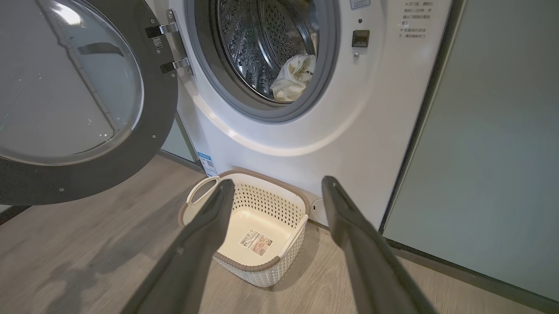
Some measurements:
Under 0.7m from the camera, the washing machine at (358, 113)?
yes
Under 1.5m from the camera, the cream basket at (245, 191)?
yes
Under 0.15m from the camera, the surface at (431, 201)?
no
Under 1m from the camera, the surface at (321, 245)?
yes
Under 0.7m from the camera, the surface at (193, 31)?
yes
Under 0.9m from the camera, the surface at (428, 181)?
yes
